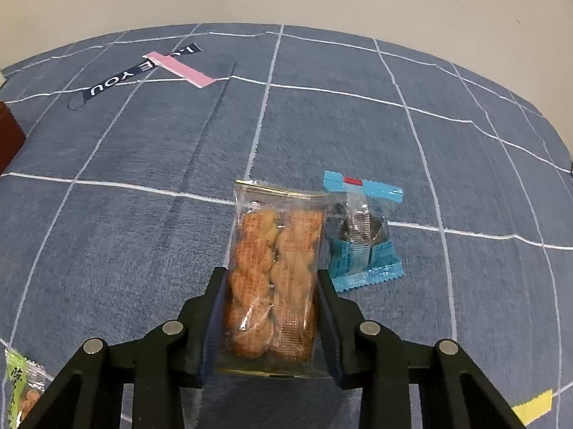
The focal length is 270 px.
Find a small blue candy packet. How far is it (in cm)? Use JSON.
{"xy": [363, 255], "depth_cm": 12.1}
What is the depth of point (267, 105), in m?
0.202
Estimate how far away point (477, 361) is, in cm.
9.9
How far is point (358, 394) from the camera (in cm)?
9.7
